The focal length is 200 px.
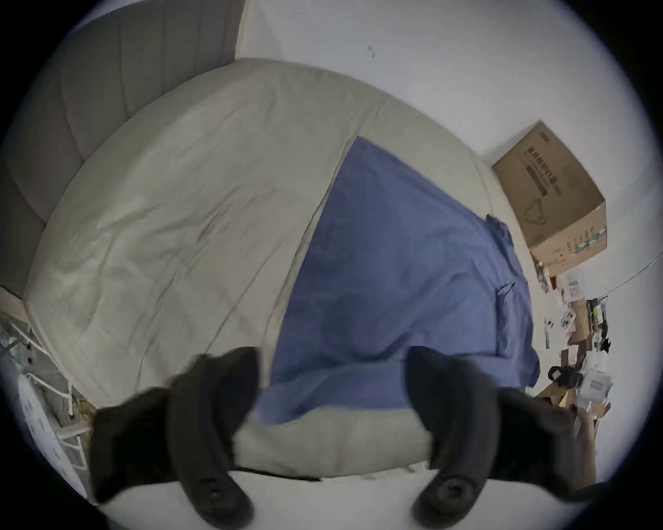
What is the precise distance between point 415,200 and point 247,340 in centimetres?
36.1

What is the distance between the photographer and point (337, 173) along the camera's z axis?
0.991 ft

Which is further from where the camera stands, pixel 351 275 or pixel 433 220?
pixel 433 220

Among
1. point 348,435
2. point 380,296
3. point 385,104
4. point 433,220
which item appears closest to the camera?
point 348,435

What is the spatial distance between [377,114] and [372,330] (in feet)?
1.954

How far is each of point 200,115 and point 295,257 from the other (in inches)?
14.94

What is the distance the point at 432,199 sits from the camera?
371 mm

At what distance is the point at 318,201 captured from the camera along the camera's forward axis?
0.881 feet

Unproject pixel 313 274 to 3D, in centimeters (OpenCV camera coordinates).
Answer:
(-2.2, 1.0, 22.6)

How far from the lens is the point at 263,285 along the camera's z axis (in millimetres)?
204

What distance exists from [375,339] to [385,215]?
192 mm

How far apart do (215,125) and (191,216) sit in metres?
0.217

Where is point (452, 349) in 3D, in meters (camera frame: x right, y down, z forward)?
(0.184, 0.129, 0.247)

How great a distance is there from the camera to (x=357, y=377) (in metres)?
0.194

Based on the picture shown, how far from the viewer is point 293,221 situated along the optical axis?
244 millimetres

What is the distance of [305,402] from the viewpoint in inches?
6.55

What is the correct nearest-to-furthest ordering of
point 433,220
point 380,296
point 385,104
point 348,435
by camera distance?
point 348,435, point 380,296, point 433,220, point 385,104

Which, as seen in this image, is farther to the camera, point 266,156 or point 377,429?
point 266,156

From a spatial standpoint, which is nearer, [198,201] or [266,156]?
[198,201]

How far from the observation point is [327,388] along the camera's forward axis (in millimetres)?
180

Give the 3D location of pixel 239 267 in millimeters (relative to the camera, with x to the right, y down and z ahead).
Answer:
(-102, 2, 202)

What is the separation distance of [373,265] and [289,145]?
0.817ft

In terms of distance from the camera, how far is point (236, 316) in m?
0.183
